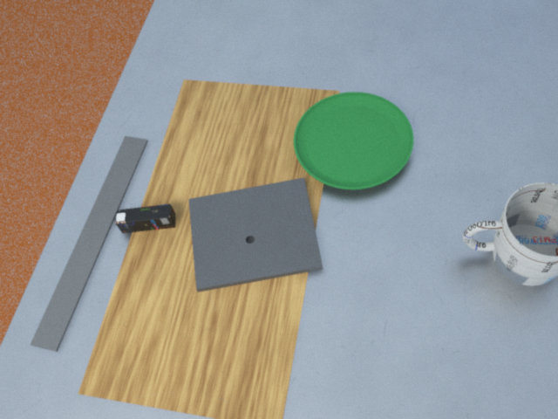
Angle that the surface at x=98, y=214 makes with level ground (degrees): 0°
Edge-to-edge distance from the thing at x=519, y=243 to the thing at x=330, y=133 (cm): 11.8 centimetres
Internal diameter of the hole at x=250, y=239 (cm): 1.1 centimetres
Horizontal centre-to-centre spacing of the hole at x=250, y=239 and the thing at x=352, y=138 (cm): 18.6 centimetres
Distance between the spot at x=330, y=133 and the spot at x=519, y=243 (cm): 28.3 centimetres
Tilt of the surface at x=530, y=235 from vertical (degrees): 90°
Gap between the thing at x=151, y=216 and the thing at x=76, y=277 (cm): 1.3 centimetres
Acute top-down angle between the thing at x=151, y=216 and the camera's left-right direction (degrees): 4°
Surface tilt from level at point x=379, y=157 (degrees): 0°
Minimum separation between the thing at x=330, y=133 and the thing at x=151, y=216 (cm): 16.5 centimetres
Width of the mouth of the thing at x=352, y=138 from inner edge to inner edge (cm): 14.5 centimetres
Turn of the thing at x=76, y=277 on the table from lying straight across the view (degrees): 76°
